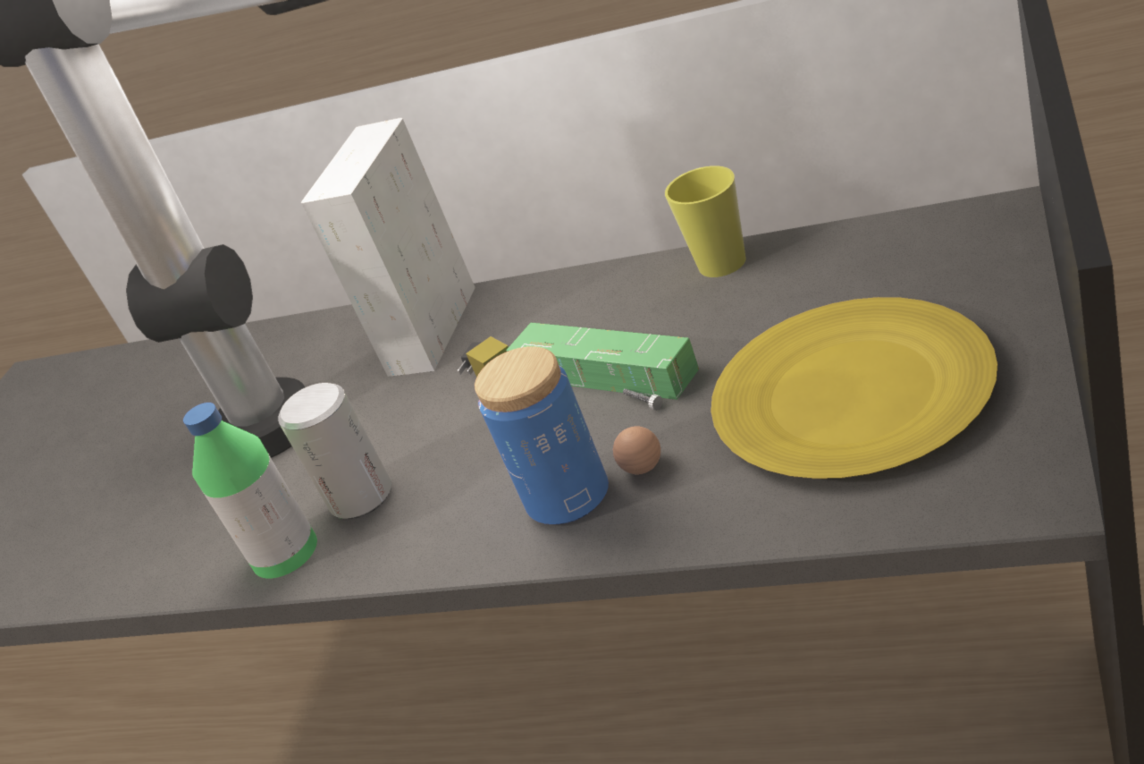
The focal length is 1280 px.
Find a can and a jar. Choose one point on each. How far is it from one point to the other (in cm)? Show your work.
Can: at (335, 450), depth ≈ 117.9 cm
Jar: at (542, 435), depth ≈ 106.4 cm
Gap in the image plane ≈ 19.4 cm
Depth gap = 117.9 − 106.4 = 11.5 cm
Distance = √(gap in the image plane² + depth gap²) = √(19.4² + 11.5²) = 22.6 cm
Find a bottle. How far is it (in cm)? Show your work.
Pixel: (248, 495)
Opposite edges: (194, 407), (295, 568)
Size in the image = √((295 − 194)² + (568 − 407)²) = 190 px
Physical size ≈ 18.1 cm
Depth = focal length × physical size / size in the image = 1280 × 18.1 / 190 = 121.9 cm
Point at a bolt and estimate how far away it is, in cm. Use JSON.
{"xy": [651, 400], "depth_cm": 120.8}
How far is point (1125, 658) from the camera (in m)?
0.994
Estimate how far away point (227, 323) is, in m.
1.273
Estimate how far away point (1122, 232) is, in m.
2.411
